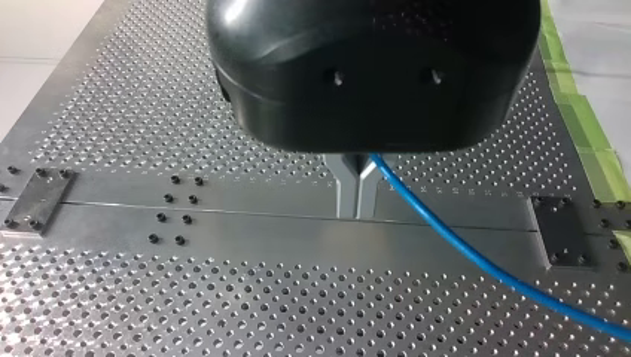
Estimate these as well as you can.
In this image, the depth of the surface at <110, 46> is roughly 30.1 inches.
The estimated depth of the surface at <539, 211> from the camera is 21.6 inches.
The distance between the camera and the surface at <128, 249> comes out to 20.2 inches.
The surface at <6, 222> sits 20.6 inches from the camera.
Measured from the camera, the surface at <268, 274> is 19.6 inches away.
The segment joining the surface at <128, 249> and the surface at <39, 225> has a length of 4.4 inches.
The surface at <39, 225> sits 20.7 inches from the camera.
